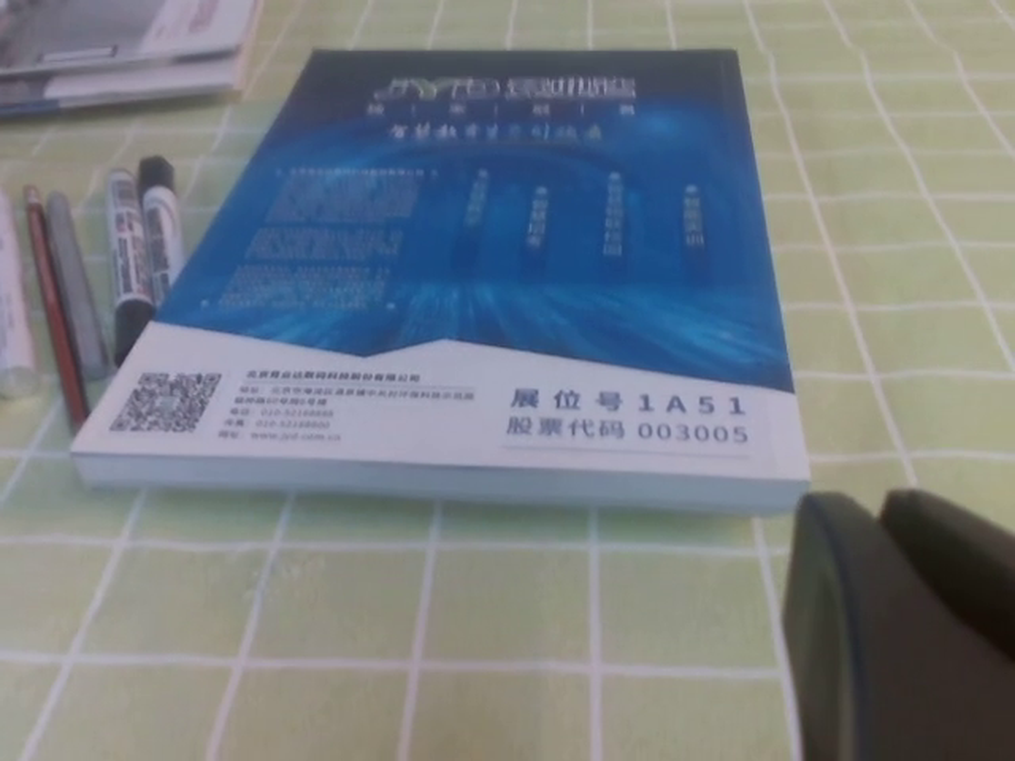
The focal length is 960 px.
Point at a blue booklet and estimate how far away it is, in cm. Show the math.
Position in the image: (481, 278)
Edge pixels: (178, 281), (774, 281)
Size in pixels = 774 − 178 = 596 px
True size ≈ 21.0 cm
Distance from the camera = focal length × true size ÷ size in pixels = 960 × 21.0 ÷ 596 = 33.8 cm
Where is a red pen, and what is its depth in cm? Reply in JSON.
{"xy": [72, 384], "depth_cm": 34.8}
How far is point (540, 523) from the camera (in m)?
0.289
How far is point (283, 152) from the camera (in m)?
0.417
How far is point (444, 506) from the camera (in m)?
0.297
